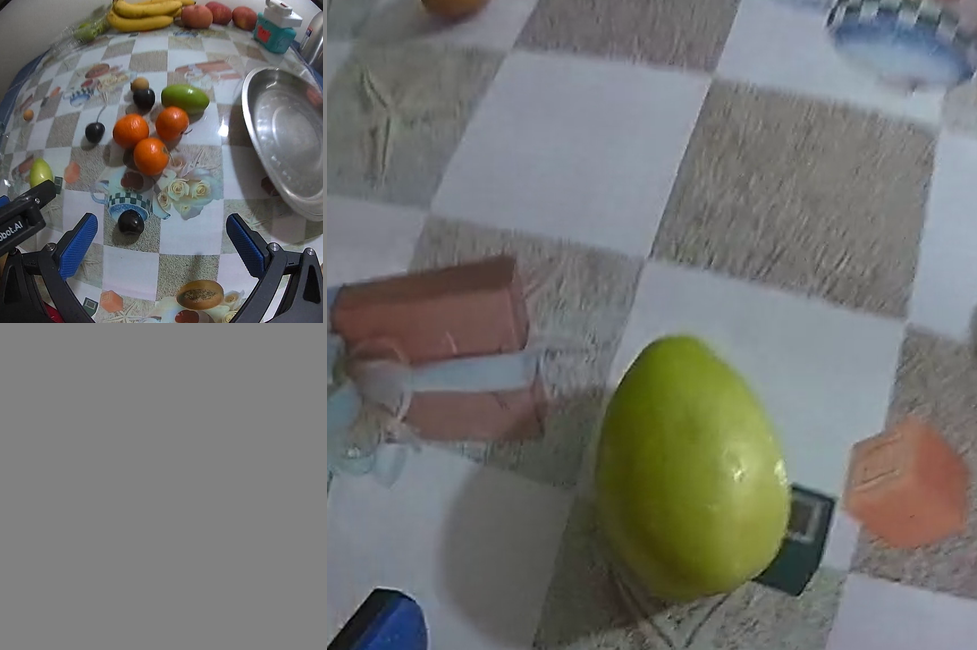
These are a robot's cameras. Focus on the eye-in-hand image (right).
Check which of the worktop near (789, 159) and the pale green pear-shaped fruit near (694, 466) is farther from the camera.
The more distant is the worktop.
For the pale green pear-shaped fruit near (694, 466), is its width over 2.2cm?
Yes.
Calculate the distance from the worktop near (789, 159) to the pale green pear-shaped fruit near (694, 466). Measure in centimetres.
roughly 9.6cm
